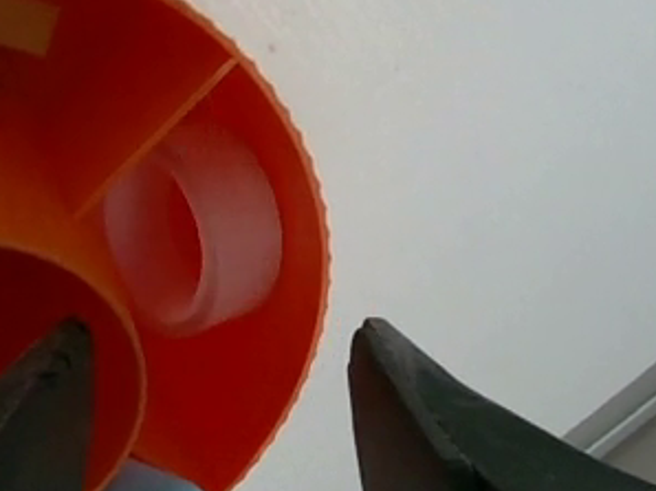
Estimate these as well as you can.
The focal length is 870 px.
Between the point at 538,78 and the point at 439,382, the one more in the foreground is the point at 439,382.
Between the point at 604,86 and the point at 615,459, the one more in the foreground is the point at 604,86.
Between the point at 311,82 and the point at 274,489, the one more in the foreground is the point at 311,82.
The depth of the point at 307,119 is 11 inches.
